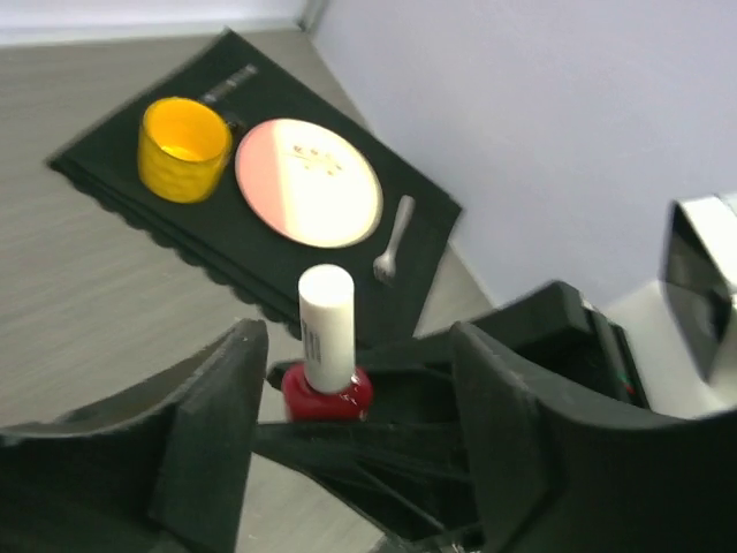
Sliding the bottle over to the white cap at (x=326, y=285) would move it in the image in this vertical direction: up.
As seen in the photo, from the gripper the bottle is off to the left.
